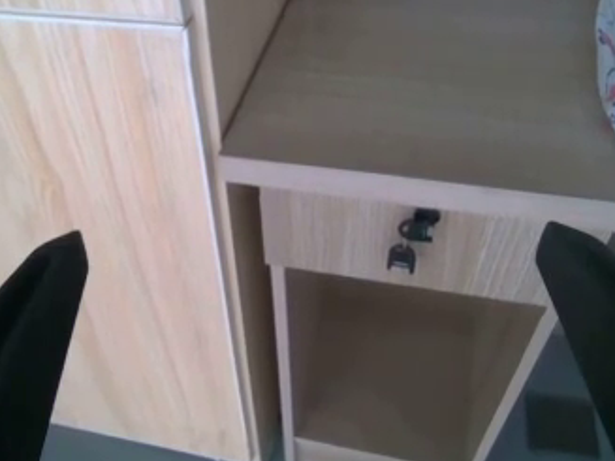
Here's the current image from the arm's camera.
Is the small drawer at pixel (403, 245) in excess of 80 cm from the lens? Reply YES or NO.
NO

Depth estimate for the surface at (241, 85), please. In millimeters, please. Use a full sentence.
In camera coordinates, the surface at (241, 85) has a depth of 547 mm.

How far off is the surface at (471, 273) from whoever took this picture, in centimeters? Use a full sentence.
The range from the camera to the surface at (471, 273) is 57 cm.

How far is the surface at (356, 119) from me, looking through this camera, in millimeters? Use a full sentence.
The surface at (356, 119) is at a depth of 536 mm.

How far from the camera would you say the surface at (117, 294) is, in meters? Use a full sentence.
The surface at (117, 294) is at a depth of 0.66 m.

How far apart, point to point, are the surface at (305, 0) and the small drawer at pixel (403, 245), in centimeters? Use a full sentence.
Going straight from the surface at (305, 0) to the small drawer at pixel (403, 245) covers 30 cm.

